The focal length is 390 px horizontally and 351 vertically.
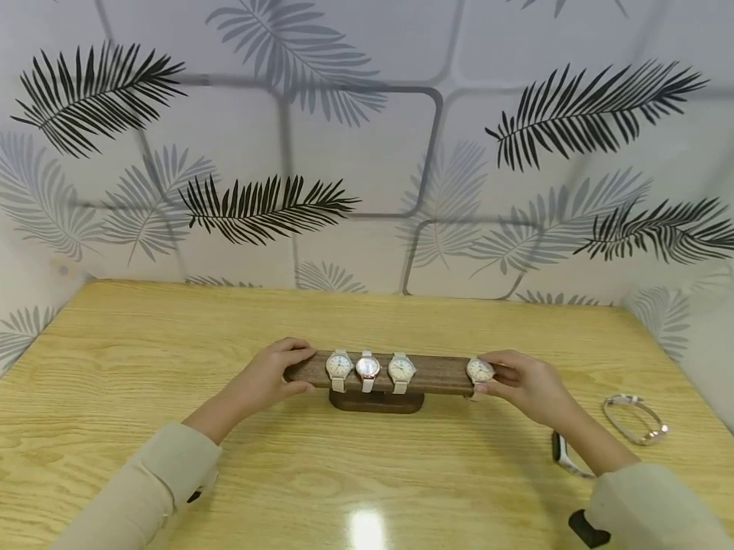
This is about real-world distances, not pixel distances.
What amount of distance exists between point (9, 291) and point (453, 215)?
0.66 meters

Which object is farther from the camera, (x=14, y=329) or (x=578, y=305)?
(x=578, y=305)

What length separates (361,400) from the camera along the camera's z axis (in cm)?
52.1

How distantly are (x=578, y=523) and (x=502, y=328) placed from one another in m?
0.33

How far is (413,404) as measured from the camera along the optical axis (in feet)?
1.76

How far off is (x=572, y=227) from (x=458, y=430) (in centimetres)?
35.5

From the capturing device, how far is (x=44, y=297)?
23.31 inches

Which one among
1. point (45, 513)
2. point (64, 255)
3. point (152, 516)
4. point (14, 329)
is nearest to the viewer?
point (152, 516)

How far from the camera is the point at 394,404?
52.9cm

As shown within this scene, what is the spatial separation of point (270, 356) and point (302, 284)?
0.29 m

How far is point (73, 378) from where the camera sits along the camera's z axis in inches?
20.56

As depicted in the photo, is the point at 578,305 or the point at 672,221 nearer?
the point at 672,221

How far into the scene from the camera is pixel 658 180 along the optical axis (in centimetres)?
55.0

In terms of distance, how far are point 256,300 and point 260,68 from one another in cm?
40.0

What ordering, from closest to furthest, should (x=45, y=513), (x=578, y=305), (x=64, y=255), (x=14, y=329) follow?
(x=45, y=513) → (x=14, y=329) → (x=64, y=255) → (x=578, y=305)

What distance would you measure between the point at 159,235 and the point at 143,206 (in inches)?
2.42

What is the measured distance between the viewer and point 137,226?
61.0cm

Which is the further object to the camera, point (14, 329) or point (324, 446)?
point (14, 329)

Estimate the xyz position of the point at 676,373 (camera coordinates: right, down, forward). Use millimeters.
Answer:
(461, 164, 636)

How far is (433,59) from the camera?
0.45 metres

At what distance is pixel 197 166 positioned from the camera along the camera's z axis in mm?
541

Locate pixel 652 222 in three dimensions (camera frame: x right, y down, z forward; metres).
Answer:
(0.402, -0.082, 0.599)

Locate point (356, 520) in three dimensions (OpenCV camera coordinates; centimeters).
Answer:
(-1.2, 29.3, 42.6)
